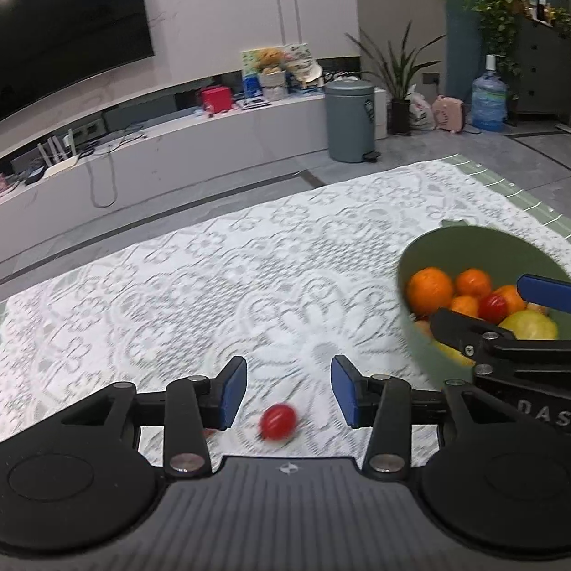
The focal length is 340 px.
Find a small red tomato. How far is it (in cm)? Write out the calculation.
Location: (278, 422)
Opposite edges: (258, 421), (299, 423)
Apparent size = sqrt((299 - 258)^2 + (423 - 421)^2) = 41 px
Actual size ≈ 3.4 cm
Depth = focal length * actual size / apparent size = 340 * 3.4 / 41 = 28.2 cm
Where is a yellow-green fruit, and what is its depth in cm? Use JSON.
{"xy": [531, 324], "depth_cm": 25.2}
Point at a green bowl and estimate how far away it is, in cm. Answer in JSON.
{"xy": [487, 247], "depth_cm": 33.5}
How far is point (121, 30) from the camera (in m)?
1.147
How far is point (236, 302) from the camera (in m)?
0.406
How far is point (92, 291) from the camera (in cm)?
45.4
